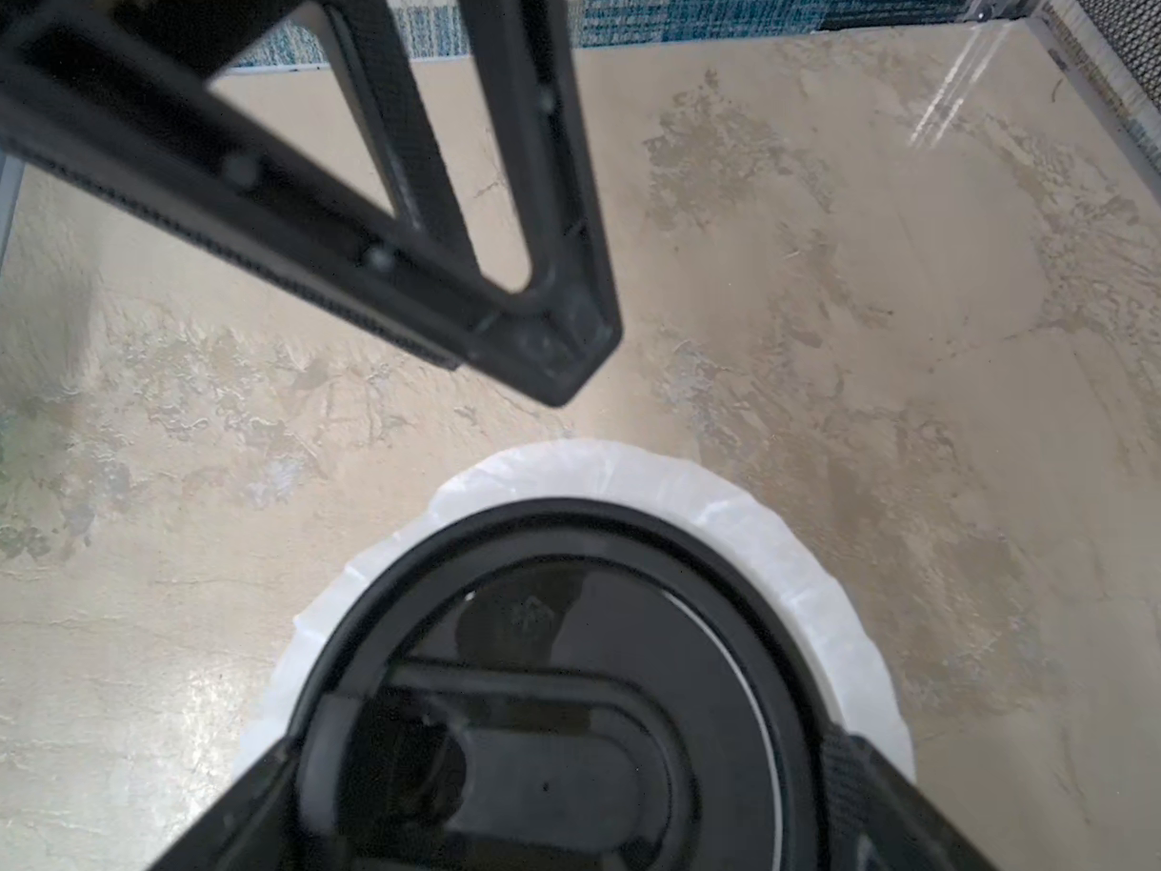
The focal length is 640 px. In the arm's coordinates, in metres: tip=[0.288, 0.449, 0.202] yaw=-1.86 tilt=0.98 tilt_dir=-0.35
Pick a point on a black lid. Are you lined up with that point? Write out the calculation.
Black lid: at (560, 623)
Spot straight below the gripper: (576, 784)
Gap right in the image ≈ -0.003 m
Gap up in the image ≈ 0.021 m
Image right, in the arm's axes = (cos(yaw), sin(yaw)) = (cos(-1.86), sin(-1.86)) = (-0.285, -0.958)
Image up, in the arm's axes = (-sin(yaw), cos(yaw)) = (0.958, -0.285)
Move = gap right * image right + gap up * image up = -0.003 * (-0.285, -0.958) + 0.021 * (0.958, -0.285) = (0.021, -0.003) m
Goal = tip + move = (0.288, 0.449) + (0.021, -0.003) = (0.309, 0.446) m
Length of the move = sqrt(0.021^2 + (-0.003)^2) = 0.021 m
Lined up (within 0.02 m)? 0.021 >= 0.02, so no
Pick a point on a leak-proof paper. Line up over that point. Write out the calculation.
Leak-proof paper: at (588, 469)
Spot straight below the gripper: (576, 784)
Gap right in the image ≈ 0.003 m
Gap up in the image ≈ 0.053 m
Image right, in the arm's axes = (cos(yaw), sin(yaw)) = (cos(-1.86), sin(-1.86)) = (-0.285, -0.958)
Image up, in the arm's axes = (-sin(yaw), cos(yaw)) = (0.958, -0.285)
Move = gap right * image right + gap up * image up = 0.003 * (-0.285, -0.958) + 0.053 * (0.958, -0.285) = (0.050, -0.018) m
Goal = tip + move = (0.288, 0.449) + (0.050, -0.018) = (0.338, 0.431) m
Length of the move = sqrt(0.050^2 + (-0.018)^2) = 0.053 m
Already lined up (within 0.02 m)? 0.053 >= 0.02, so no
